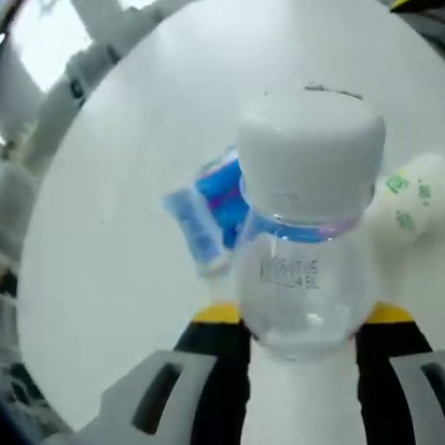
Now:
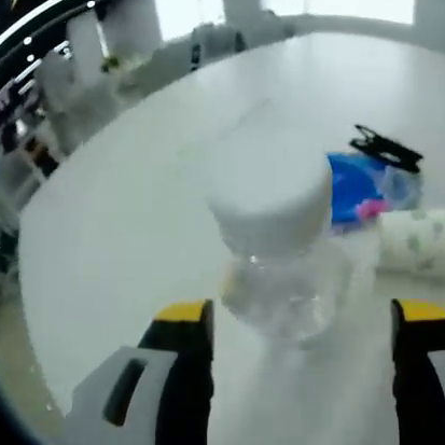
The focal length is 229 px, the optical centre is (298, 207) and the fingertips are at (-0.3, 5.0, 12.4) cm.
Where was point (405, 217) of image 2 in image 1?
[384, 193]
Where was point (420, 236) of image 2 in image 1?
[410, 210]
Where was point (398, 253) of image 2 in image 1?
[391, 238]
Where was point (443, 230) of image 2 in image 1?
[431, 192]
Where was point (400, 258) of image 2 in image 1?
[395, 241]
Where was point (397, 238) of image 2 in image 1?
[385, 225]
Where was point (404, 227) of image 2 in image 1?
[389, 208]
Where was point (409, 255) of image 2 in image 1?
[404, 235]
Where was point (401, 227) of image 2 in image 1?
[384, 210]
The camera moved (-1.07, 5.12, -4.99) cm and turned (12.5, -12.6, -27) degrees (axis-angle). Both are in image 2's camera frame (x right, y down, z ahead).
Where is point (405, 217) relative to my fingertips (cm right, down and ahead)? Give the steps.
Same point in image 1: (384, 193)
Lens distortion: small
Corrected for the turn = (384, 193) rotated by (-12.5, 12.6, 27) degrees = (434, 303)
Disparity in y = 303 - 217 = 86 px
Pixels from centre = 303 - 207 = 96 px
Depth = (focal length · move down - pixels from centre · move ahead) / disparity = (229 · 5.12 - 96 · (-4.99)) / 86 = (1172.48 - (-479.04)) / 86 = 1651.52 / 86 = 19.2 cm
Right of the camera ≈ 9.7 cm
Down from the camera ≈ 0.9 cm
From the fingertips = (right, down, depth) - fingertips = (9.7, 0.9, 19.2) - (-0.3, 5.0, 12.4) = (10.0, -4.1, 6.8) cm
Is that point where the fingertips would close? no
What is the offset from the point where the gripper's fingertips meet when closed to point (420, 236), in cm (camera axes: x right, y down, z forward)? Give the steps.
Same point in image 1: (410, 210)
Lens distortion: large, but it mostly cancels out here
Corrected for the turn = (410, 210) rotated by (-12.5, 12.6, 27) degrees = (458, 339)
Disparity in y = 339 - 236 = 103 px
Pixels from centre = 339 - 207 = 132 px
Depth = (focal length · move down - pixels from centre · move ahead) / disparity = (229 · 5.12 - 132 · (-4.99)) / 103 = (1172.48 - (-658.68)) / 103 = 1831.16 / 103 = 17.8 cm
Right of the camera ≈ 10.6 cm
Down from the camera ≈ 2.5 cm
From the fingertips = (right, down, depth) - fingertips = (10.6, 2.5, 17.8) - (-0.3, 5.0, 12.4) = (10.9, -2.5, 5.4) cm
Is that point where the fingertips would close? no
